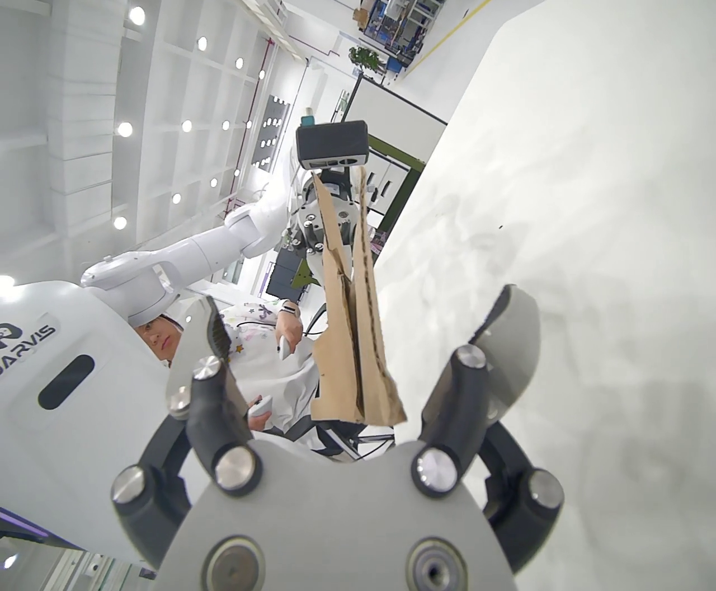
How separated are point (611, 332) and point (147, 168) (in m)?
6.190

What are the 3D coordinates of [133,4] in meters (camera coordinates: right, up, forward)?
(-2.943, 3.689, 3.097)

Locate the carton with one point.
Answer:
(359, 347)

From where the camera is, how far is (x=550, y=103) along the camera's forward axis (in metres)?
0.288

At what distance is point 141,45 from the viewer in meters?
3.578

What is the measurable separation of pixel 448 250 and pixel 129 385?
18.65 inches

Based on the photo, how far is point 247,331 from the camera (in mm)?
926

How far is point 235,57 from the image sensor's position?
5.156 m

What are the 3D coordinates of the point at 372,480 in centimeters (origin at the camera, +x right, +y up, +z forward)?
(0.4, -4.4, 5.6)

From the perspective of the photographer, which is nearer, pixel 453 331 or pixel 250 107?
pixel 453 331

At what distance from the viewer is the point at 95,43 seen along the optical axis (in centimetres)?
308.3

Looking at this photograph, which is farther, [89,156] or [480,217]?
[89,156]

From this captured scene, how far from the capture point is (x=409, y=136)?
55.44 inches

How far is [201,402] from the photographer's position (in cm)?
7.2

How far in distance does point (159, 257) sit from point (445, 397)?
22.48 inches

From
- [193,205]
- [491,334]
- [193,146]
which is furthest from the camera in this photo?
[193,205]

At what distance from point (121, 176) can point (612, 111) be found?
20.592ft

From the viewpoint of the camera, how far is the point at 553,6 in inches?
12.83
